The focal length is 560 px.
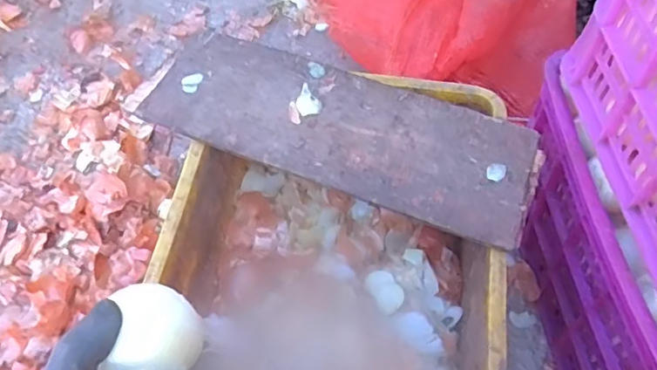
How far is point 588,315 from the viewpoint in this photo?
2.146ft

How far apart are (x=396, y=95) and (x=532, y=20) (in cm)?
42.5

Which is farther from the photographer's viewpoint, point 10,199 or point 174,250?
point 10,199

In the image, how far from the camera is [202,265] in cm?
69.4

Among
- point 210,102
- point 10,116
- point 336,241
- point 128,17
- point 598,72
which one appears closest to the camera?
point 598,72

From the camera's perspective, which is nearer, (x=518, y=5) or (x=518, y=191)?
(x=518, y=191)

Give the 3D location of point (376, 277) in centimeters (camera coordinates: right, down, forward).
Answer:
(6.2, 12.0, 72.7)

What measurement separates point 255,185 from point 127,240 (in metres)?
0.25

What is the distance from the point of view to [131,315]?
12.29 inches

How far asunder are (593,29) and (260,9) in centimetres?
76.9

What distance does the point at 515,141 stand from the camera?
0.64 metres

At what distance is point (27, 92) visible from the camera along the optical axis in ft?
3.58

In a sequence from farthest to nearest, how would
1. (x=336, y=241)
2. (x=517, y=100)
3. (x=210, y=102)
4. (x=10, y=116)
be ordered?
(x=10, y=116) → (x=517, y=100) → (x=336, y=241) → (x=210, y=102)

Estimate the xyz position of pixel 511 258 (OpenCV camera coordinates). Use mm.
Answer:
(282, 113, 867)

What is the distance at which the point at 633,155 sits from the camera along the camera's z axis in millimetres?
557

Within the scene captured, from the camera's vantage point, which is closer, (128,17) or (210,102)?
(210,102)

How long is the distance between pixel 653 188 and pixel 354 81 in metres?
0.35

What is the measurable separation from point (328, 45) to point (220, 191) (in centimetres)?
51.1

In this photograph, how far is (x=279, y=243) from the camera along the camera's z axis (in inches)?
29.19

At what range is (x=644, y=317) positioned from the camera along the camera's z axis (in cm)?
54.9

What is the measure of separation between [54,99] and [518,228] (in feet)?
2.94

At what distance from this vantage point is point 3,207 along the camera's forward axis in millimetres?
921

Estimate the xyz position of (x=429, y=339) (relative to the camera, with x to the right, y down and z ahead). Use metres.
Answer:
(0.119, 0.183, 0.669)
